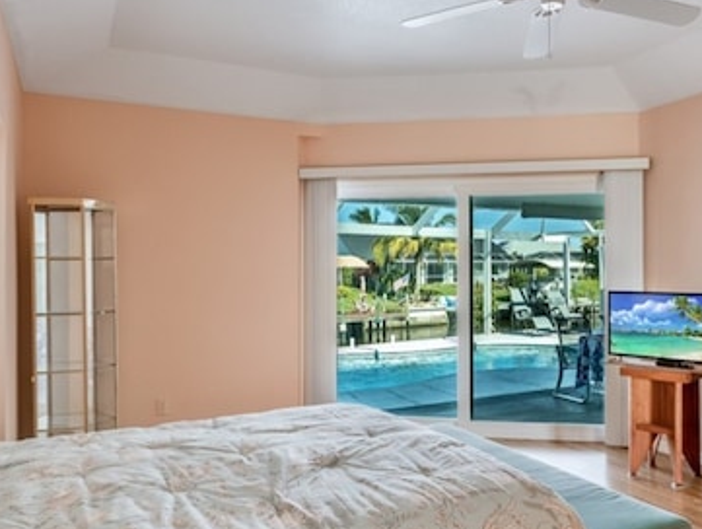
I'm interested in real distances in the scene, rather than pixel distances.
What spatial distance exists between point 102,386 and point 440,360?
2543 mm

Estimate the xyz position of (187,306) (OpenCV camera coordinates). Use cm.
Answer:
(-116, 30, 494)

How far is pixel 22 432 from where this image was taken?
13.9 feet

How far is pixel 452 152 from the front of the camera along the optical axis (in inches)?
201

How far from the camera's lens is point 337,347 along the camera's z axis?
17.6 feet

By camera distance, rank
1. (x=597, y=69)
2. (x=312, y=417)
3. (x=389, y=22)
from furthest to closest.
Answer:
(x=597, y=69) → (x=389, y=22) → (x=312, y=417)

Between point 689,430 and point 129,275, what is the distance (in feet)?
13.1

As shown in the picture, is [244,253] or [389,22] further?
[244,253]

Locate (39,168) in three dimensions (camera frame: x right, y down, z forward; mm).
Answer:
(-2030, -637, 4617)

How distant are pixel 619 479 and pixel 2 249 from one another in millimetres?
3770

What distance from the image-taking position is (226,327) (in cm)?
504

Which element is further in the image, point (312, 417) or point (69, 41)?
point (69, 41)

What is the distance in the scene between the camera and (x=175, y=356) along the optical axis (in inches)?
193

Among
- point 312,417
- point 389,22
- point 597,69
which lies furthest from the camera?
point 597,69

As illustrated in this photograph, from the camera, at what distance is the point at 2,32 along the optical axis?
11.2 ft

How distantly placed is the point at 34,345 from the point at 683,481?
4113 millimetres

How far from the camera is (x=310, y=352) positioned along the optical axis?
5.31m

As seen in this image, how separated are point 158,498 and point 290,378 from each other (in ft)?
10.8

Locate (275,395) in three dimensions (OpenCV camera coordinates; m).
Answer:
(-0.56, 1.01, 5.16)

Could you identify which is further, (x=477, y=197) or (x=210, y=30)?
(x=477, y=197)

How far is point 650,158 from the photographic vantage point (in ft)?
15.3

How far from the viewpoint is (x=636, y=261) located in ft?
15.6

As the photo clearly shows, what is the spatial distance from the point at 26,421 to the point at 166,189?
1746mm
